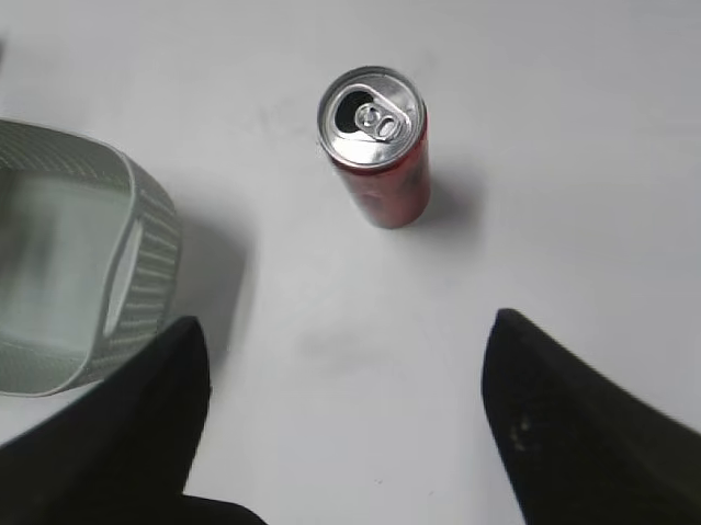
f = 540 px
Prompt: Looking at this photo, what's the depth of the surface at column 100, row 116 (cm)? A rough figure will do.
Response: ~46 centimetres

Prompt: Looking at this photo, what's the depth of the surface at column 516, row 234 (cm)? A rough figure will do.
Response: ~38 centimetres

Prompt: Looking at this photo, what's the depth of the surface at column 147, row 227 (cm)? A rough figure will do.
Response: ~31 centimetres

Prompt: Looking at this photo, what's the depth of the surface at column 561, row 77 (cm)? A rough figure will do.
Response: ~39 centimetres

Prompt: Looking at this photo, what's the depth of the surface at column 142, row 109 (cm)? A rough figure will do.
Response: ~45 centimetres

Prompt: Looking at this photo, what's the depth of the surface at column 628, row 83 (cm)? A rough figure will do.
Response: ~39 centimetres

